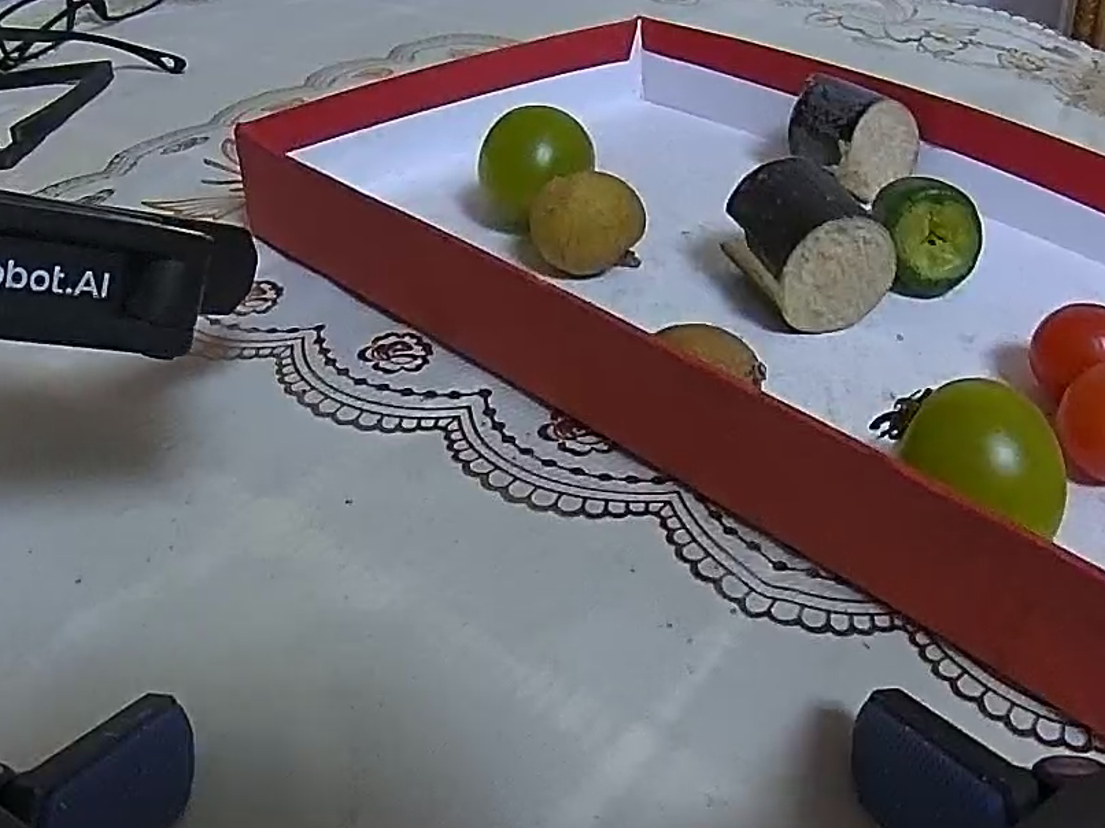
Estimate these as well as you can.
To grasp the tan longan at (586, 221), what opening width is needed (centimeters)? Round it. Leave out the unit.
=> 3
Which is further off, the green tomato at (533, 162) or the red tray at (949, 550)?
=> green tomato
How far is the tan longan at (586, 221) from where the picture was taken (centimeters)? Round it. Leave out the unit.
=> 26
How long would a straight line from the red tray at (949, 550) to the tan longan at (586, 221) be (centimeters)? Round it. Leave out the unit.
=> 14
